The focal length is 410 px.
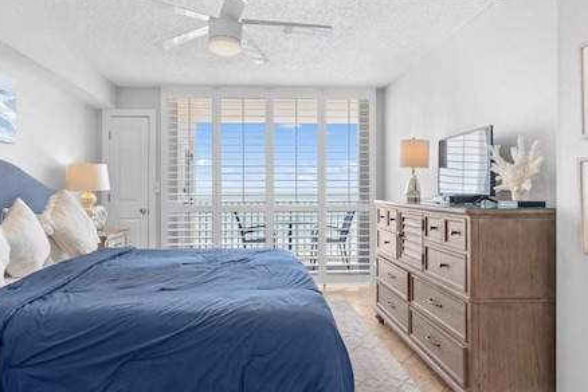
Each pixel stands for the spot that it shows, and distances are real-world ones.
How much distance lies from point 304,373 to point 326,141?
13.1 feet

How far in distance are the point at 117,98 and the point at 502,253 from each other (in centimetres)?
475

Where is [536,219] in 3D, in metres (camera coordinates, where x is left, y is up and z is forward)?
(-1.30, -0.13, 2.30)

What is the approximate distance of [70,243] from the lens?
3184mm

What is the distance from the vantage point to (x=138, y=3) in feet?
9.73

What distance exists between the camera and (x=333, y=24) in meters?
3.42

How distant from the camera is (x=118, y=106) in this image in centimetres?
524

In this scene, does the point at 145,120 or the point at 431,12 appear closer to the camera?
the point at 431,12

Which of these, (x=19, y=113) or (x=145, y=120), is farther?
(x=145, y=120)

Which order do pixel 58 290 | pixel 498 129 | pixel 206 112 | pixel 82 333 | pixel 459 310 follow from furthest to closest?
pixel 206 112, pixel 498 129, pixel 459 310, pixel 58 290, pixel 82 333

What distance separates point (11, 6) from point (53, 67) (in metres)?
0.63

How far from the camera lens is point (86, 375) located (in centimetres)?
161

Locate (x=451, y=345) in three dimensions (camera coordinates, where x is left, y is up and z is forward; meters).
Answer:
(-0.94, -0.91, 2.53)

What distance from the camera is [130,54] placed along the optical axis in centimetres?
400

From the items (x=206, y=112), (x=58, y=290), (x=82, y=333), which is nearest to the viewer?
(x=82, y=333)

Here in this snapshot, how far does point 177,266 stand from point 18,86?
7.57 ft

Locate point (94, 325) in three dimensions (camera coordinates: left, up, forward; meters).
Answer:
(0.82, -0.53, 1.63)

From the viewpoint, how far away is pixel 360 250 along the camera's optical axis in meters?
5.38

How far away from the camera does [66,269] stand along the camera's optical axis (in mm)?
2462

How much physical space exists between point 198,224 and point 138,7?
280 centimetres

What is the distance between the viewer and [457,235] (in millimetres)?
2487

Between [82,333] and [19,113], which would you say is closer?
[82,333]

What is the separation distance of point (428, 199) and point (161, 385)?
3.37m
